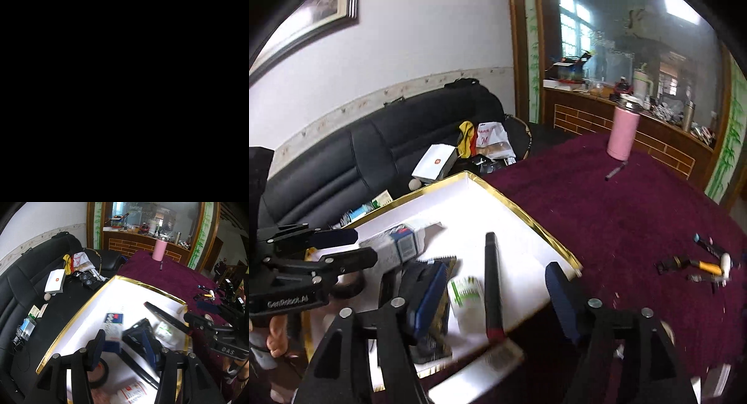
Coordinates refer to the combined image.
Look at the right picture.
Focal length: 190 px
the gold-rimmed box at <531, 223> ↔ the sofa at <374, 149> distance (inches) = 37
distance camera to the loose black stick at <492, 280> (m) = 0.18
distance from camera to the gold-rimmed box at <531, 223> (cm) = 22
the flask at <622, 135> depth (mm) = 377
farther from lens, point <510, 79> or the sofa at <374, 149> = point <510, 79>
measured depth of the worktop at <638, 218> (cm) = 27
